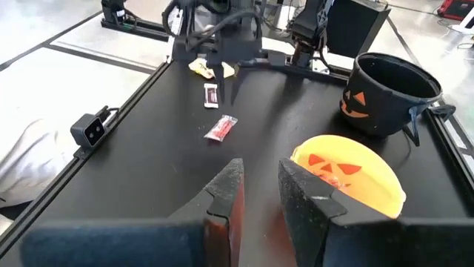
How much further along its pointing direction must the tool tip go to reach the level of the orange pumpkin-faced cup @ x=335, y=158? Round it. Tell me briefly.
The gripper's remaining advance to be level with the orange pumpkin-faced cup @ x=335, y=158 is 26 cm.
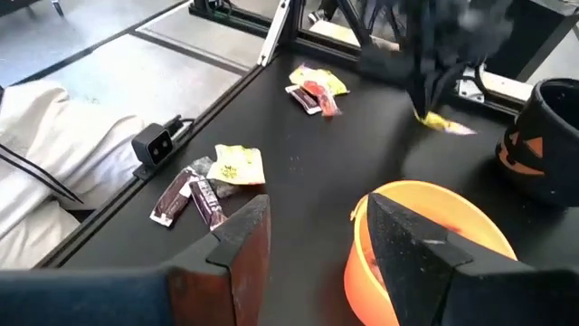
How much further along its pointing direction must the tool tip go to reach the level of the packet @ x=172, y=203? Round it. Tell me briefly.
The gripper's remaining advance to be level with the packet @ x=172, y=203 is 24 cm.
